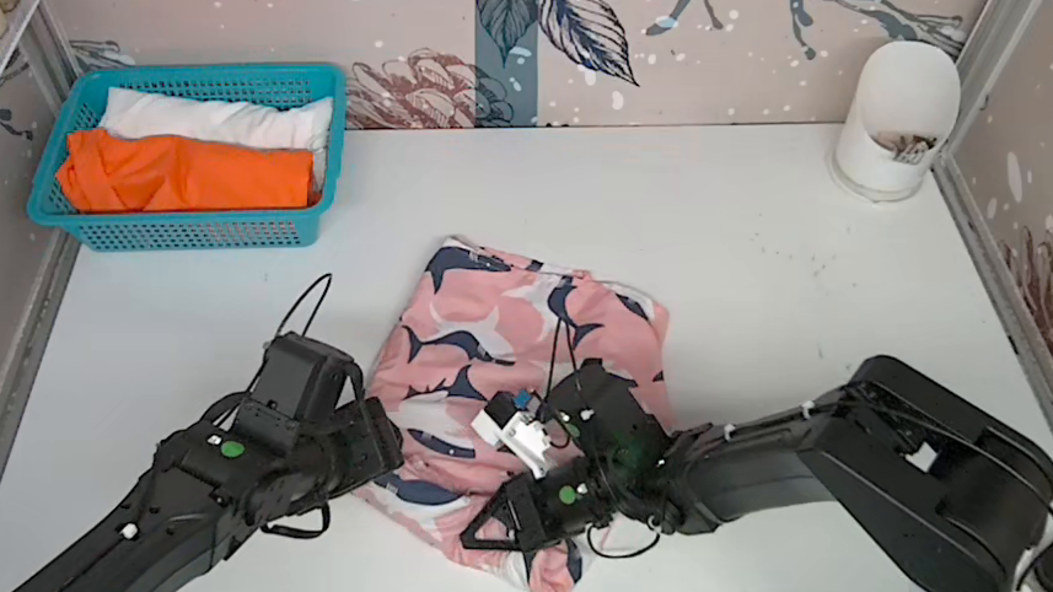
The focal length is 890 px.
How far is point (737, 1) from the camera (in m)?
1.153
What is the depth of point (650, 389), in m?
0.943
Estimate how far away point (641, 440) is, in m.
0.768
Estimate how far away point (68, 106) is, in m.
1.152
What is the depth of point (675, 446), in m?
0.761
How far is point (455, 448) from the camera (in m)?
0.935
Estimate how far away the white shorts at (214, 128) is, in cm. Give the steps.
Endpoints: (98, 121), (329, 135)
Real size ≈ 30.2 cm
Size in the image = √((329 − 98)² + (135 − 121)²) = 231 px
Distance from the camera = focal length × real size / size in the image = 890 × 30.2 / 231 = 116.4 cm
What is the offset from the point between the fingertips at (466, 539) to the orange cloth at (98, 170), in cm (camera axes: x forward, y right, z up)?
21.5, -44.6, 36.7
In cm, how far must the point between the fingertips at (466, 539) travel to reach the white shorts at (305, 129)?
54.3
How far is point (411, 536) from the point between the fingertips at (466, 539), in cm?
5.5
